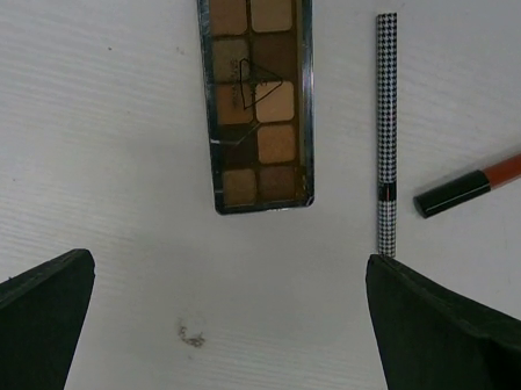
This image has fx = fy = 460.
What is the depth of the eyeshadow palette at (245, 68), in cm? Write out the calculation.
Actual size ≈ 5.2 cm
Endpoints: (203, 71), (311, 65)
Apparent size = √((311 − 203)² + (71 − 65)²) = 108 px
Distance from the camera = focal length × actual size ÷ apparent size = 460 × 5.2 ÷ 108 = 22.1 cm
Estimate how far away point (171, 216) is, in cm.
23.7
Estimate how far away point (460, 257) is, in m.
0.269
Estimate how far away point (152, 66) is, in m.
0.212
